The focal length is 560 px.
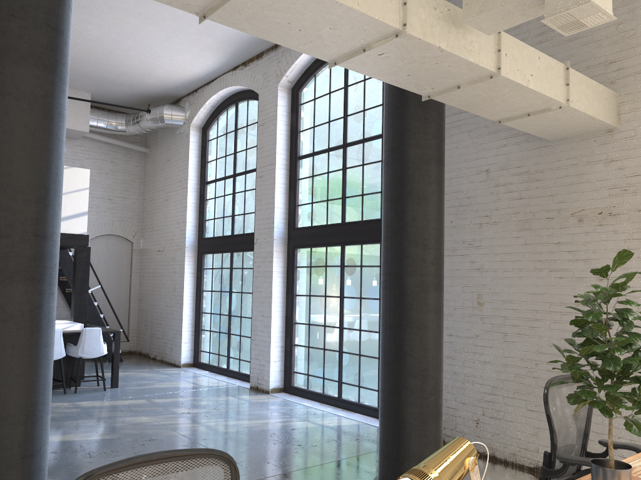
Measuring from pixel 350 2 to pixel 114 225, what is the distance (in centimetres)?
1062

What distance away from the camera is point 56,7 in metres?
2.79

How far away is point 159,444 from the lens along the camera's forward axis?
5614mm

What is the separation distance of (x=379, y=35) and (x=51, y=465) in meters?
4.49

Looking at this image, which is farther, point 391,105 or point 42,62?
point 391,105

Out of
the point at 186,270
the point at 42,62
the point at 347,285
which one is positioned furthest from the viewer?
the point at 186,270

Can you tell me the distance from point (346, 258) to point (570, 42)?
381 centimetres

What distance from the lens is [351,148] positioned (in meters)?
7.68

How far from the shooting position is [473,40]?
336cm

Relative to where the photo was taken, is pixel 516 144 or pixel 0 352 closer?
pixel 0 352

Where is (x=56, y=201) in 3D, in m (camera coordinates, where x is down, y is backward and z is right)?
(-0.24, -2.81, -1.34)

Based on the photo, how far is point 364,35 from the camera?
3030mm

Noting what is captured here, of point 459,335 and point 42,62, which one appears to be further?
point 459,335

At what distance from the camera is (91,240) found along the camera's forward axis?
39.3 feet

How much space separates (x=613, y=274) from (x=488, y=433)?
6.39ft

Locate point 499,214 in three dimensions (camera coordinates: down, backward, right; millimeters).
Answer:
(-339, -5448, 1754)

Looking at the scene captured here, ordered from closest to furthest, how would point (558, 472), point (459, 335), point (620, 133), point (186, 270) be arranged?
1. point (558, 472)
2. point (620, 133)
3. point (459, 335)
4. point (186, 270)

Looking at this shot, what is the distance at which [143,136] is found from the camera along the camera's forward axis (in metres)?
12.7

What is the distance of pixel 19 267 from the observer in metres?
2.61

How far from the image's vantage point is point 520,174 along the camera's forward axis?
529 centimetres

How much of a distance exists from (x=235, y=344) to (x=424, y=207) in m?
6.10

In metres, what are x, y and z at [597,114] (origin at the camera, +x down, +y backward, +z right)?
(-1.06, -4.39, 2.19)

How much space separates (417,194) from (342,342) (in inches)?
139
